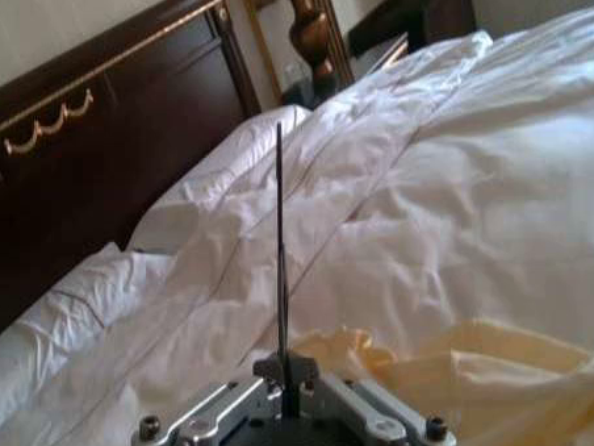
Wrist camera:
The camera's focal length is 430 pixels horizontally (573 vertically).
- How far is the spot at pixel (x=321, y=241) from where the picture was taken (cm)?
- 89.3 cm.
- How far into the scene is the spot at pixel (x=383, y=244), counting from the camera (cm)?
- 79.0 cm.
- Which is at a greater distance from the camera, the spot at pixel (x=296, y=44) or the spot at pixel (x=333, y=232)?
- The spot at pixel (x=296, y=44).
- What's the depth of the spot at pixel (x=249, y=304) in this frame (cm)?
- 79.3 cm.
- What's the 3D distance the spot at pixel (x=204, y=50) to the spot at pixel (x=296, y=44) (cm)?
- 51.7 cm.
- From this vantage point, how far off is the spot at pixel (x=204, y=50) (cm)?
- 198.0 cm.
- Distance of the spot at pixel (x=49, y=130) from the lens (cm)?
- 144.9 cm.
